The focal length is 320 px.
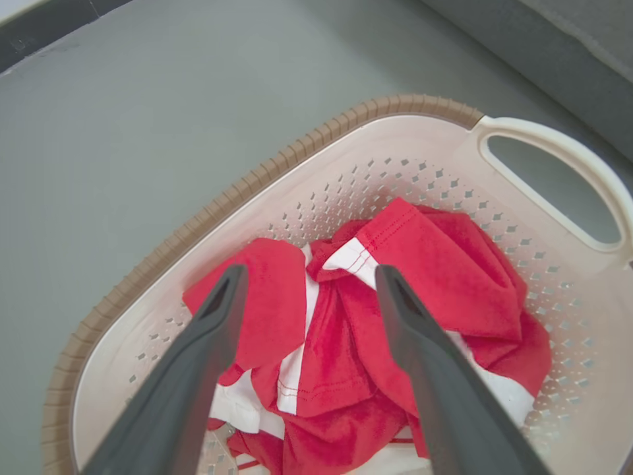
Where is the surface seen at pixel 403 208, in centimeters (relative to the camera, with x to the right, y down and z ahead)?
(6.2, -2.0, 22.8)

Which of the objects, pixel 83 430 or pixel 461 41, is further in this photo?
pixel 461 41

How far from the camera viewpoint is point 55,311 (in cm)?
33.1

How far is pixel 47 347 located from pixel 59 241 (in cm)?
11.7

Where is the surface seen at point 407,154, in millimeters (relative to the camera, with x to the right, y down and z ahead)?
(66, -61, 237)

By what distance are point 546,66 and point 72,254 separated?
0.545 meters

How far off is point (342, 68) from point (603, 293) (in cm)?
41.1

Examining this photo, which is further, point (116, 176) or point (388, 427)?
point (116, 176)

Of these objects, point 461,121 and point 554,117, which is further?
point 554,117

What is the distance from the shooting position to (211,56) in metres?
0.457

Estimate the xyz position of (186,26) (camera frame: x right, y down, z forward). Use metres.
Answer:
(-0.191, -0.311, 0.475)

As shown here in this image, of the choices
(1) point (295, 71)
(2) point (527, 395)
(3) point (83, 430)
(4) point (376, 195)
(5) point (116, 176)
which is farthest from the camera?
(1) point (295, 71)

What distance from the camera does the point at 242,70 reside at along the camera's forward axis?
1.478ft

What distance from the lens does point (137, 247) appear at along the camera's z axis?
35.9 cm

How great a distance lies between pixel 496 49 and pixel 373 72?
159 millimetres

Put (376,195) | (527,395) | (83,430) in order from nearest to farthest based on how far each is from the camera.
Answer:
(83,430), (527,395), (376,195)

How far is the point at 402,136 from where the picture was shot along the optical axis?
0.744 ft

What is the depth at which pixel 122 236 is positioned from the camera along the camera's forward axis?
0.363 metres

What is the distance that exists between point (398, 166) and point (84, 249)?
0.349 m

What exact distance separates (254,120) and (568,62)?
34.6 centimetres

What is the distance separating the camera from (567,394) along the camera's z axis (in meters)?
0.189

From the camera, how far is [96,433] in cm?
17.6

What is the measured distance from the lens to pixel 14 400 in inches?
11.81
